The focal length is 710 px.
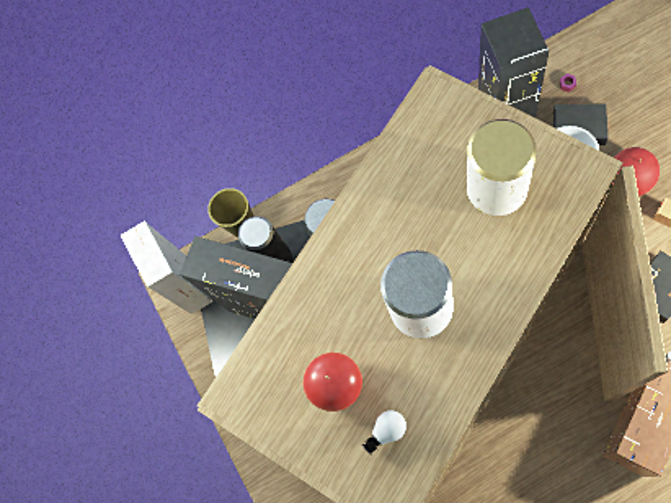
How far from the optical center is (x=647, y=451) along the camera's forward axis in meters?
0.917

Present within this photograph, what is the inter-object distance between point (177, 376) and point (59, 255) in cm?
50.3

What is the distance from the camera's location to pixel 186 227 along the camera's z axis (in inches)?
80.35

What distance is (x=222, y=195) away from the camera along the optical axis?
1.170 meters

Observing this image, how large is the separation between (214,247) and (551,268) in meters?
0.452

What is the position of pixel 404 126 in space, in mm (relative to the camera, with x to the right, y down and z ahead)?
(88, -158, 907)

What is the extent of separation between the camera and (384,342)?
2.704 feet

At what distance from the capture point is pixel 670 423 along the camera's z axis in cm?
92.3

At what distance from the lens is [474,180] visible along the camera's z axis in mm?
787

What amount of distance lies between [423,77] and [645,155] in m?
0.406

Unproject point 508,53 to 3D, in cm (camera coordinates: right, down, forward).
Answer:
(25.4, -28.9, 103.4)

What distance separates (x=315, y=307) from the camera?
851 millimetres

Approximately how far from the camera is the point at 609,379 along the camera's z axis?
38.96 inches
